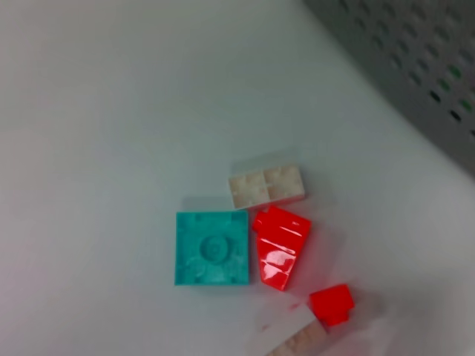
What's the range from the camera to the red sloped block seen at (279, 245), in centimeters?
About 18.8 cm.

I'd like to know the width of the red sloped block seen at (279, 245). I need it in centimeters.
About 1.9 cm.

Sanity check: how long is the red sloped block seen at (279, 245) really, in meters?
It's 0.029 m long.

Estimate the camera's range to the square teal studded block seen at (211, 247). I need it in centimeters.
About 19.3 cm.

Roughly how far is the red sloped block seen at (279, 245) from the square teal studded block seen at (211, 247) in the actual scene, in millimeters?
About 29 mm.

